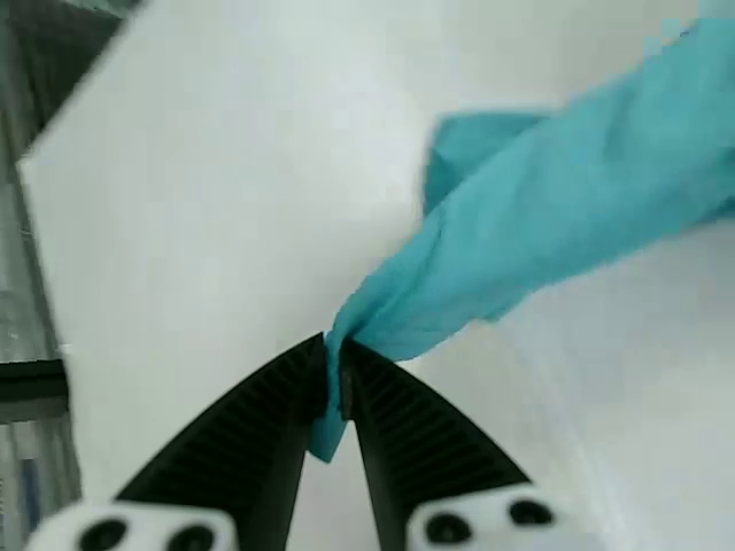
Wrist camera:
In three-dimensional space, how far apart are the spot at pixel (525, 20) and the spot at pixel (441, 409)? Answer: ~21.4 cm.
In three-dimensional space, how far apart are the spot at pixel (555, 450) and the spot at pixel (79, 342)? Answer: ~41.3 cm.
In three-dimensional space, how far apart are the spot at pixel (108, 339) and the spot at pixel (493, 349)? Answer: ~33.6 cm.
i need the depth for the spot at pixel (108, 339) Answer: ~44.0 cm.
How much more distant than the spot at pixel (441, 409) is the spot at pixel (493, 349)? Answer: ~15.1 cm.
